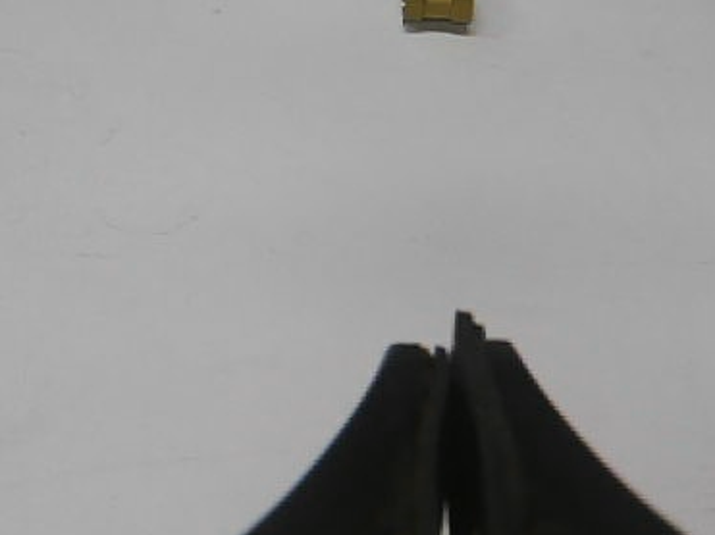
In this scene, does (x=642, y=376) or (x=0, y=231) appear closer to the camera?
(x=642, y=376)

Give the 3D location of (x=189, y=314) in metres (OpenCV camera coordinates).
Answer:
(-0.062, 0.017, 0.366)

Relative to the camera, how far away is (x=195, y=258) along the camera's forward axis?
1.245 ft

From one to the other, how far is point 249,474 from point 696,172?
23.2cm

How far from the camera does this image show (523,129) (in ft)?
1.384

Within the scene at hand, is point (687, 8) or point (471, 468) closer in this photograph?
point (471, 468)

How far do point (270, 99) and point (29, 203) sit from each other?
10.9cm

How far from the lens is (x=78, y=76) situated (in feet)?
1.422

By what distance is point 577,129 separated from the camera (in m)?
0.423

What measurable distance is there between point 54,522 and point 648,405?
0.206 metres

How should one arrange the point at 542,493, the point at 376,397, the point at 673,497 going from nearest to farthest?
the point at 542,493
the point at 376,397
the point at 673,497

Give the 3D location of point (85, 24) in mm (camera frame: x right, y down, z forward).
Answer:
(-127, -115, 452)

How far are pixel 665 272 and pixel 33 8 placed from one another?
315mm

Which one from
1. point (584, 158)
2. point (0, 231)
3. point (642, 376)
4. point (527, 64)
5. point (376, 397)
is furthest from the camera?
point (527, 64)

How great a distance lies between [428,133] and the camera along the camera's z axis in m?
0.420

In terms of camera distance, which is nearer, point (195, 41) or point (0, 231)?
point (0, 231)

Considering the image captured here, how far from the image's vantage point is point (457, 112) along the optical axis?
0.427 m

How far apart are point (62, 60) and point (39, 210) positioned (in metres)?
0.086

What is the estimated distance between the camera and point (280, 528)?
0.262ft

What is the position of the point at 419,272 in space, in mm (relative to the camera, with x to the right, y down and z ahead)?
(25, 2, 378)

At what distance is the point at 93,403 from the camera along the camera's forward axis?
34.6 cm

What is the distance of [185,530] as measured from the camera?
0.321 m

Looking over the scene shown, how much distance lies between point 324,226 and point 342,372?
0.067 m
